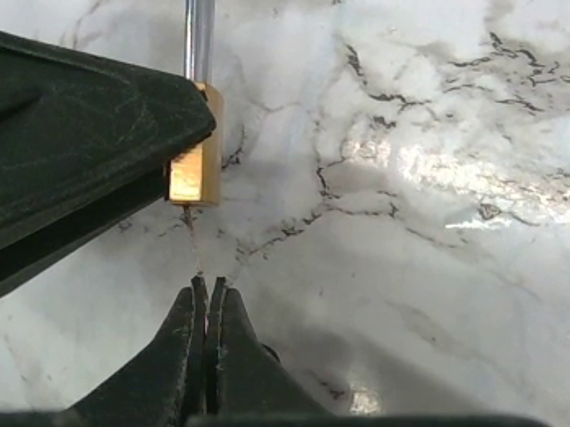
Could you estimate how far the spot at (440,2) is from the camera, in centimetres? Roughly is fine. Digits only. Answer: 17
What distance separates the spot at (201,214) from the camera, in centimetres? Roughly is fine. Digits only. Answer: 20
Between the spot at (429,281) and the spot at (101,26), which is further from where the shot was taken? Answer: spot at (101,26)
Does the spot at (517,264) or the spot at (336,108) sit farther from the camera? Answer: spot at (336,108)
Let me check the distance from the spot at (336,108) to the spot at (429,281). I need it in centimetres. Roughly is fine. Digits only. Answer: 6
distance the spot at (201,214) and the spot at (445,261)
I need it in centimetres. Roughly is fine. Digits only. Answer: 8
